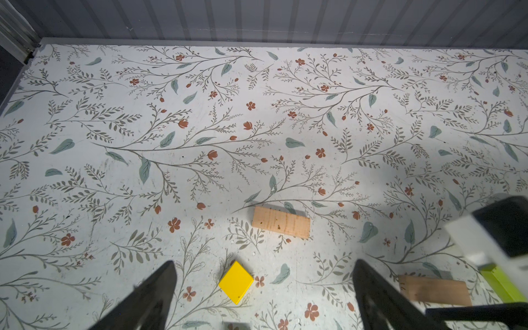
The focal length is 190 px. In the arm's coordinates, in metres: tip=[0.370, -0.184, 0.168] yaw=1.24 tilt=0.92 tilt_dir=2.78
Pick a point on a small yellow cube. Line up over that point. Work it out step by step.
Small yellow cube: pixel (235, 283)
Spot straight below the gripper: (256, 266)
Error right in the picture ≈ -0.024 m
Error up in the picture ≈ -0.016 m
Picture right, in the arm's axes = (cos(yaw), sin(yaw)) = (cos(1.24), sin(1.24)) = (0.325, 0.946)
Picture up, in the arm's axes = (-sin(yaw), cos(yaw)) = (-0.946, 0.325)
Move = error right × picture right + error up × picture up = -0.024 × (0.325, 0.946) + (-0.016) × (-0.946, 0.325) = (0.007, -0.028) m
New position = tip + move = (0.370, -0.184) + (0.007, -0.028) = (0.377, -0.212) m
Length of the move = √(0.007² + (-0.028)²) = 0.029 m
Already lined up (within 0.02 m)? 0.029 ≥ 0.02, so no
